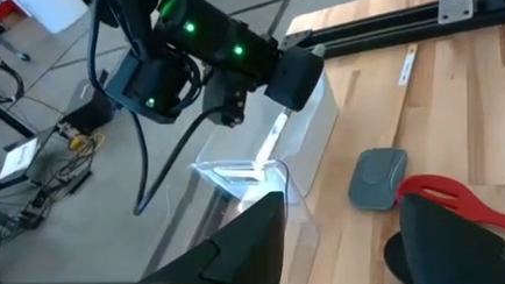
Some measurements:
- Give the pixel coordinates of a grey scraper.
- (x=377, y=176)
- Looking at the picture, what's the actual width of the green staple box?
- not visible
